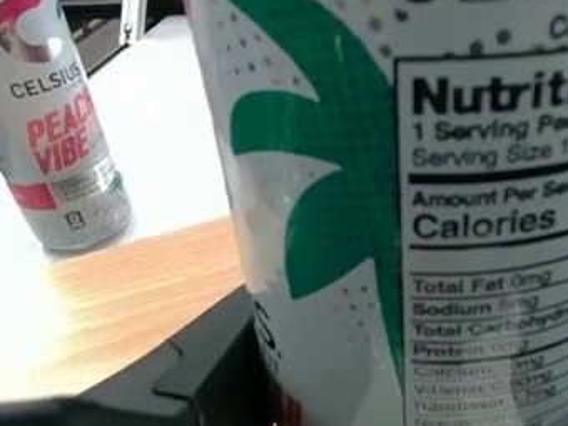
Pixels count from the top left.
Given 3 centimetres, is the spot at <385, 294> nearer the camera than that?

No.

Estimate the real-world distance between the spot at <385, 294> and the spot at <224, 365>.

2.4 centimetres.

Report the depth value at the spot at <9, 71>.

27.6 centimetres.

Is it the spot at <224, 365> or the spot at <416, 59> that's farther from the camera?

The spot at <224, 365>.

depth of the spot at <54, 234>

33.1 centimetres.

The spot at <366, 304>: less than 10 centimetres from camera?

Yes.

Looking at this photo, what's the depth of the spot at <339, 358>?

6.6 centimetres.

